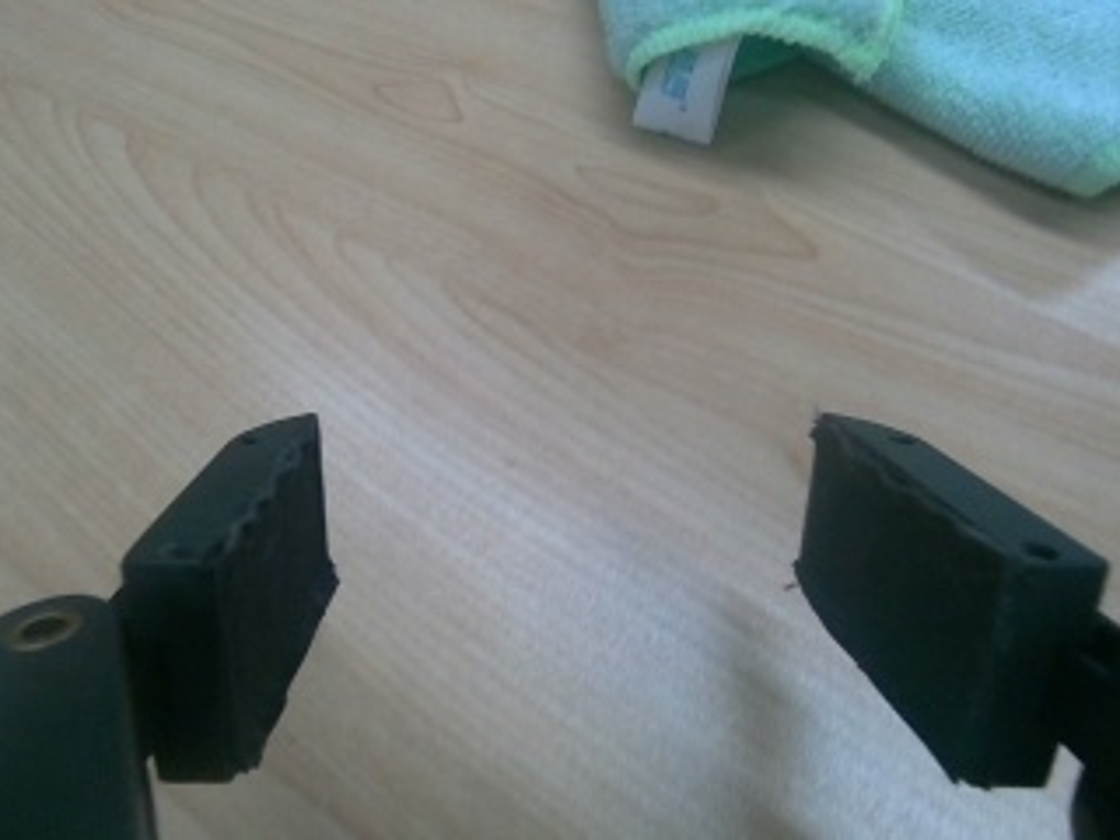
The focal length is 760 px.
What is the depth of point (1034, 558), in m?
0.07
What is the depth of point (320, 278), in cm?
18.4
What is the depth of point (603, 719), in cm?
12.7
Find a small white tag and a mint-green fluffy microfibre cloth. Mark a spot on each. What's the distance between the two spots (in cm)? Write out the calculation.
Small white tag: at (684, 89), depth ≈ 17.9 cm
Mint-green fluffy microfibre cloth: at (1086, 89), depth ≈ 16.0 cm
Offset across the image ≈ 8.1 cm
Depth offset = 17.9 - 16.0 = 1.9 cm
Distance = sqrt(offset across the image^2 + depth offset^2) = sqrt(8.1^2 + 1.9^2) = 8.3 cm
